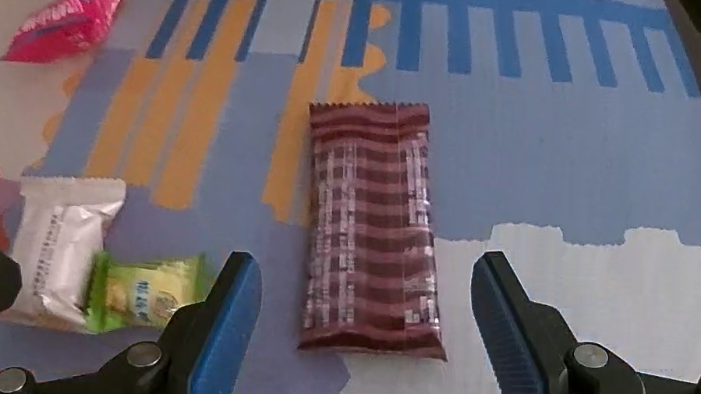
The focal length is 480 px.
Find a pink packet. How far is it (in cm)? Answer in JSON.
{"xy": [68, 25], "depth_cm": 18.6}
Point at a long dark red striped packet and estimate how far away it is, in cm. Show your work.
Location: (372, 228)
Opposite edges: (310, 225), (431, 231)
Span in pixels = √((431 − 310)² + (231 − 225)²) = 121 px
True span ≈ 4.0 cm
Depth = focal length × true span / span in pixels = 480 × 4.0 / 121 = 15.9 cm
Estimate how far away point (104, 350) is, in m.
0.140
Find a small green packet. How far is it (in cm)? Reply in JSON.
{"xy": [146, 289], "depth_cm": 14.0}
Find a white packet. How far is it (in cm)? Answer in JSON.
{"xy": [59, 243], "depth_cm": 13.9}
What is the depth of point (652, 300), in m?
0.143
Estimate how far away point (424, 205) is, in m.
0.163
